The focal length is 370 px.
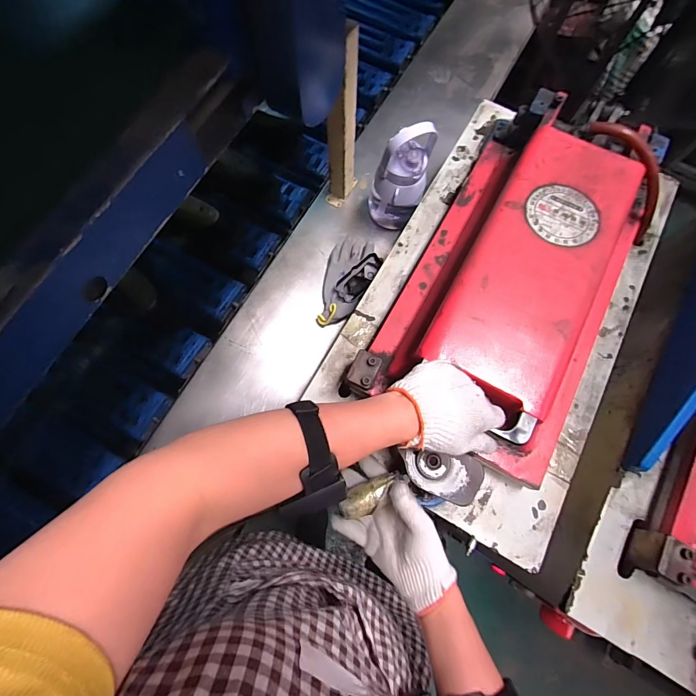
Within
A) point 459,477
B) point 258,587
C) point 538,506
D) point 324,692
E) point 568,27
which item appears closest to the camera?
point 324,692

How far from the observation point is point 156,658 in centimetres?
22.3

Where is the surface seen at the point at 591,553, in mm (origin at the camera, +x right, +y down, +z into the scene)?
(333, 281, 504)

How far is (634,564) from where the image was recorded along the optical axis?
0.48 meters

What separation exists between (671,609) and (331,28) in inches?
33.76

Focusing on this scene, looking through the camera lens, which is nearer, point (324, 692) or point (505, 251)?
point (324, 692)

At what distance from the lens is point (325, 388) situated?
559mm

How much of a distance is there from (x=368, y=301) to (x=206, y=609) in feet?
1.45

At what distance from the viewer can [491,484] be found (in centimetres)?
52.4

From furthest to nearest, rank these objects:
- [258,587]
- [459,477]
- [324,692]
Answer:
1. [459,477]
2. [258,587]
3. [324,692]

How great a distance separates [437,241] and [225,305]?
45.4 cm

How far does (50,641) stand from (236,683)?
103 mm

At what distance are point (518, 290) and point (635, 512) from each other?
1.179 ft

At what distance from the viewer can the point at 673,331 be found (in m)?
0.60

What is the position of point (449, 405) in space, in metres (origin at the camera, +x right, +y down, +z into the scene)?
(0.106, 0.060, 0.385)

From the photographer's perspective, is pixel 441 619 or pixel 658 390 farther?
pixel 658 390

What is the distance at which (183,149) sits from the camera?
40.1 centimetres

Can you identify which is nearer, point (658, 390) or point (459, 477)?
point (459, 477)

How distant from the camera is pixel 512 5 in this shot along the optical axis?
1.04 m

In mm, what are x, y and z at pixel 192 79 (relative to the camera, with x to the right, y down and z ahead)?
(-162, -280, 384)

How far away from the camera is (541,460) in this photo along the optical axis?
489mm

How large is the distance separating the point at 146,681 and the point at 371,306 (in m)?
0.49

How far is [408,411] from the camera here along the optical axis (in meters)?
0.37
